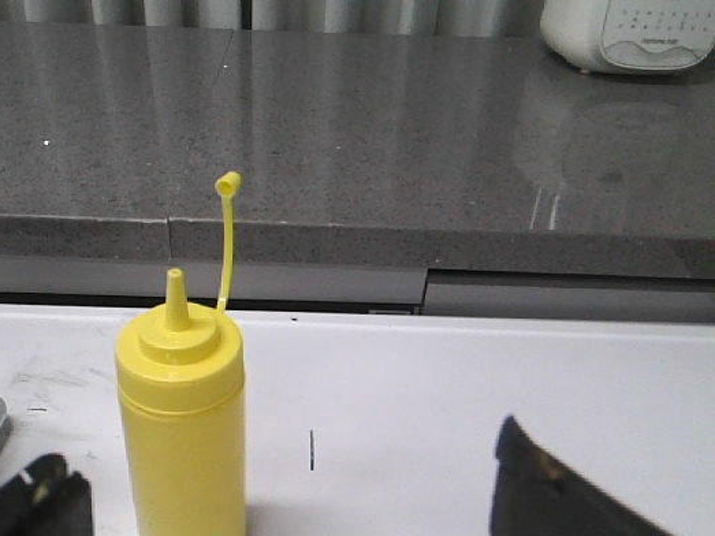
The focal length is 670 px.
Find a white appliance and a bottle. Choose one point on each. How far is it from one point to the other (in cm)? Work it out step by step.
White appliance: at (626, 33), depth: about 81.7 cm
Bottle: at (183, 466), depth: about 32.4 cm
Gap in the image plane: about 62.2 cm
Depth gap = 81.7 - 32.4 = 49.3 cm
Total distance = sqrt(gap in the image plane^2 + depth gap^2) = sqrt(62.2^2 + 49.3^2) = 79.4 cm
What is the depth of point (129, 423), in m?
0.320
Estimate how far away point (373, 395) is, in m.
0.527
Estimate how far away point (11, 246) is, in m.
0.567
